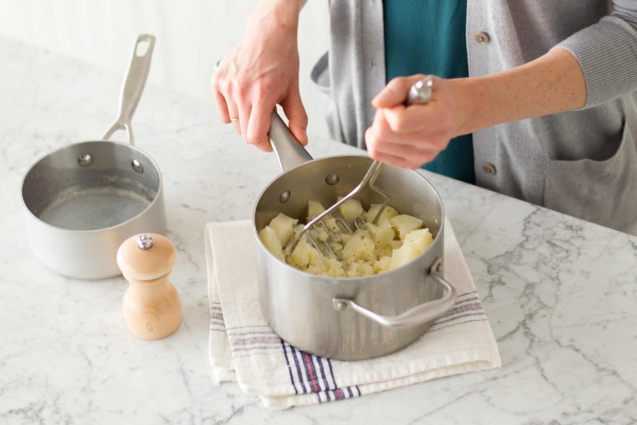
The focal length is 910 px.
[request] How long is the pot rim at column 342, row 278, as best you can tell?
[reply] About 7.1 in.
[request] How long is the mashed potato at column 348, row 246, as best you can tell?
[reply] About 7.0 in.
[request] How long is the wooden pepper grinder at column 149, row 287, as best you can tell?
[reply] About 4.2 in.
